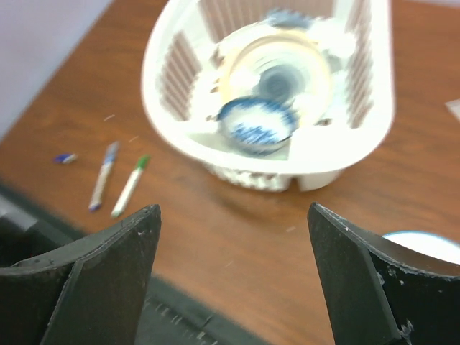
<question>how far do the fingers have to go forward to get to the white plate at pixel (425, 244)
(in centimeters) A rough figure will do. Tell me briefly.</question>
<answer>Roughly 10 cm.</answer>
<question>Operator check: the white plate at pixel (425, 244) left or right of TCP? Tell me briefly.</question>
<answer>Right, judging by the image.</answer>
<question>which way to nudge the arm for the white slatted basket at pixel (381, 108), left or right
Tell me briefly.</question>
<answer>Hmm, right.</answer>
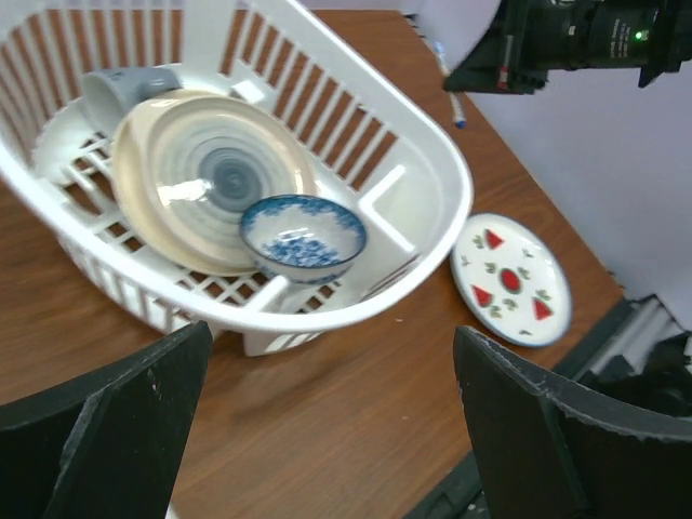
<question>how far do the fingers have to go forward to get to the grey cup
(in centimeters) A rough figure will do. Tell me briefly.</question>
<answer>Roughly 32 cm.</answer>
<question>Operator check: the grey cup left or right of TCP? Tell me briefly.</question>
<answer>Left, judging by the image.</answer>
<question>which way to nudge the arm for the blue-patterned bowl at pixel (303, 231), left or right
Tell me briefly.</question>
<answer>Hmm, left.</answer>
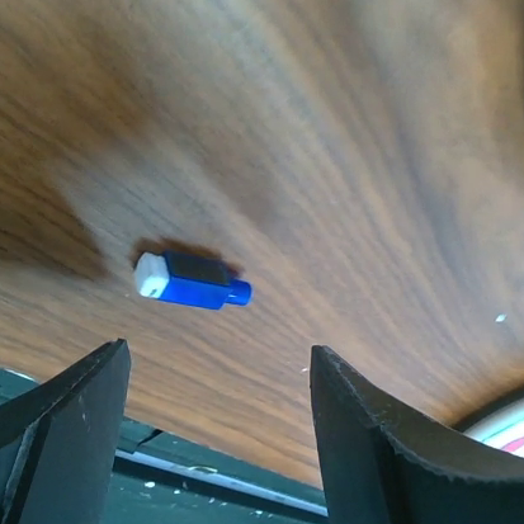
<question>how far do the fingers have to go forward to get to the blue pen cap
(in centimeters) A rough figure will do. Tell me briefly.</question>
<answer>Roughly 2 cm.</answer>
